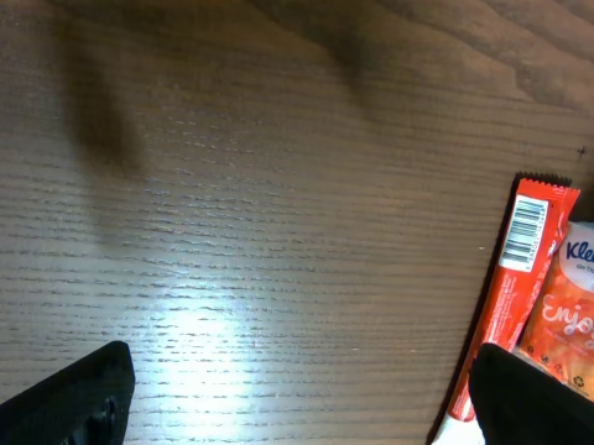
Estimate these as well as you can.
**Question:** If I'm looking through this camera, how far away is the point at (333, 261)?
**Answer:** approx. 166 millimetres

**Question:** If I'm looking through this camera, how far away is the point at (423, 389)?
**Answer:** approx. 203 millimetres

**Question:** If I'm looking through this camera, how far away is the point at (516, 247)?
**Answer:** approx. 180 millimetres

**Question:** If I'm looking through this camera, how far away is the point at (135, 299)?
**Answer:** approx. 149 millimetres

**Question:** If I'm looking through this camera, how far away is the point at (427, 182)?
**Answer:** approx. 166 millimetres

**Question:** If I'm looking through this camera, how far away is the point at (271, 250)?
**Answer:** approx. 158 millimetres

